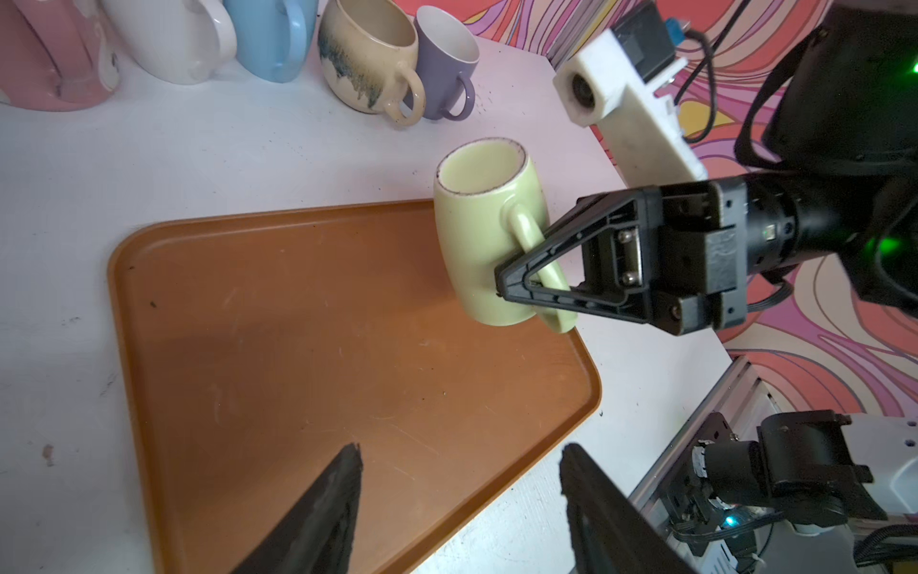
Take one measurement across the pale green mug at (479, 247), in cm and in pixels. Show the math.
Actual size ~ 6.0 cm
Edge pixels: (443, 257), (542, 230)
Apparent size = sqrt((542 - 443)**2 + (257 - 230)**2) = 103 px
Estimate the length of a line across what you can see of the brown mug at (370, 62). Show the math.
Actual size ~ 9.8 cm
Edge pixels: (323, 69), (417, 56)
Apparent size = sqrt((417 - 323)**2 + (69 - 56)**2) = 95 px
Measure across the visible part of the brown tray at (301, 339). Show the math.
Actual size ~ 39.8 cm
Edge pixels: (130, 409), (595, 370)
Apparent size = sqrt((595 - 130)**2 + (409 - 370)**2) = 467 px
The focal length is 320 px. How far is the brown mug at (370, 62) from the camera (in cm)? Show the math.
Depth = focal length * actual size / apparent size = 320 * 9.8 / 95 = 33.0 cm
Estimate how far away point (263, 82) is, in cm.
32.9
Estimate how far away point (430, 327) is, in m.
0.302
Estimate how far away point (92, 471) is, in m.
0.172
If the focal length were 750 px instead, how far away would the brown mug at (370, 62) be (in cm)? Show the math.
Depth = focal length * actual size / apparent size = 750 * 9.8 / 95 = 77.4 cm
